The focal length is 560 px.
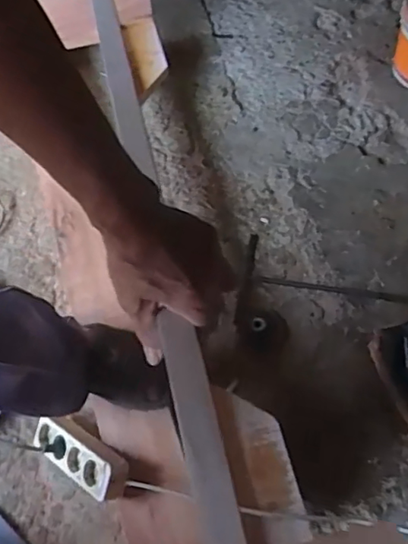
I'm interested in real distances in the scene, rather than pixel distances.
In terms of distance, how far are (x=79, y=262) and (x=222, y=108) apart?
1.754 feet

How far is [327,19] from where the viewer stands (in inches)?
56.56

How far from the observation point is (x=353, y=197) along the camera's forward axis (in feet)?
3.859

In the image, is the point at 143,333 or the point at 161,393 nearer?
the point at 143,333

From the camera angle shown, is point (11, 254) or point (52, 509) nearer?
point (52, 509)

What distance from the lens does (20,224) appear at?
121.8 centimetres

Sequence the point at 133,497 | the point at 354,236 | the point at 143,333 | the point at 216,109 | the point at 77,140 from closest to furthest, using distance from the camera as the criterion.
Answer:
the point at 77,140, the point at 143,333, the point at 133,497, the point at 354,236, the point at 216,109

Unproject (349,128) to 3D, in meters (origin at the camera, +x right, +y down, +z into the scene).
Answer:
(0.345, -0.340, 1.280)

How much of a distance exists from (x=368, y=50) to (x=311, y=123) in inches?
11.51

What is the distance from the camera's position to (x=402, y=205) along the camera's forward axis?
1142 millimetres

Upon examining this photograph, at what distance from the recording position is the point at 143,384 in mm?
939

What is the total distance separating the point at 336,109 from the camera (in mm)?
1308

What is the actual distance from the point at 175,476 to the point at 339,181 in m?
0.681

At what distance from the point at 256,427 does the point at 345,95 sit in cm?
83.8

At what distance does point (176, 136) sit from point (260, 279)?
425 millimetres

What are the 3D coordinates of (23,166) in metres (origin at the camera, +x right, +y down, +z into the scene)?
(-0.421, -0.247, 1.283)

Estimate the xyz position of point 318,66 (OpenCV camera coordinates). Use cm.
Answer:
(29.6, -52.8, 137.5)

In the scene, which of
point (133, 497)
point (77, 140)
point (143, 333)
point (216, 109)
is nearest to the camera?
point (77, 140)

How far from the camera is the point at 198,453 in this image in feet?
1.434

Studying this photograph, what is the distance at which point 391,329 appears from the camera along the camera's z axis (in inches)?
40.02

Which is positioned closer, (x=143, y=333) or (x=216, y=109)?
(x=143, y=333)

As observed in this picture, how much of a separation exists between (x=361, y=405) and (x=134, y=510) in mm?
412

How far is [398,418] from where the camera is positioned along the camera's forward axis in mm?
980
